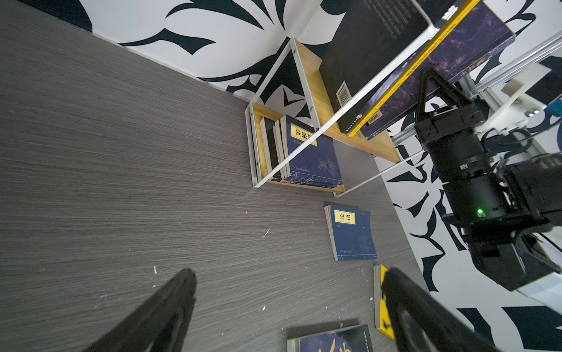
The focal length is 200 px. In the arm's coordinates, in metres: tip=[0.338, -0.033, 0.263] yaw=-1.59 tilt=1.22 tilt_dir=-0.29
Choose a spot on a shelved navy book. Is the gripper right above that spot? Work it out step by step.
Shelved navy book: pixel (481, 35)
Spot straight below the gripper: (171, 315)
Offset right in the picture ≈ 0.200 m
Offset up in the picture ≈ 0.261 m
Picture right, in the arm's axes = (cos(yaw), sin(yaw)) = (cos(-1.59), sin(-1.59)) = (-0.019, -1.000)
Picture up, in the arm's axes = (-sin(yaw), cos(yaw)) = (1.000, -0.019)
Move = offset right · picture right + offset up · picture up = 0.200 · (-0.019, -1.000) + 0.261 · (1.000, -0.019) = (0.257, -0.205) m
New position = tip + move = (0.338, -0.033) + (0.257, -0.205) = (0.595, -0.238) m
Distance to move = √(0.257² + (-0.205)²) = 0.329 m
Lined up (within 0.02 m)? 0.329 ≥ 0.02, so no
